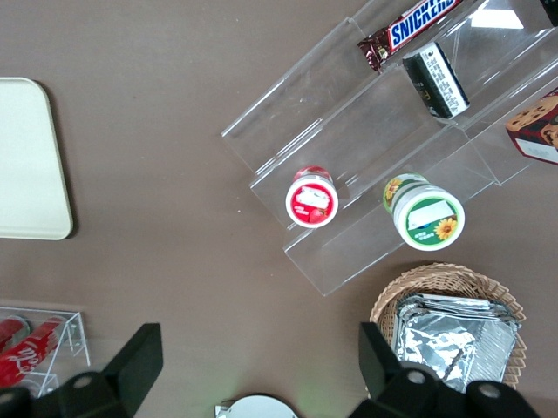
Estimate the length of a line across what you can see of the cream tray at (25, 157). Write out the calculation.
Physical size ≈ 26.9 cm
Edges: (37, 82), (37, 239)
Size in pixels = 239 − 82 = 157 px
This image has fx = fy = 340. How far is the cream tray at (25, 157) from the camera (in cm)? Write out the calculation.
Depth = focal length × physical size / size in pixels = 340 × 26.9 / 157 = 58.3 cm
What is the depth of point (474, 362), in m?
0.522
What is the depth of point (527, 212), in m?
0.499
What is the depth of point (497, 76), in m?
0.442
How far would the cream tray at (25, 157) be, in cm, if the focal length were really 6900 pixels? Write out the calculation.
Depth = focal length × physical size / size in pixels = 6900 × 26.9 / 157 = 1182.2 cm
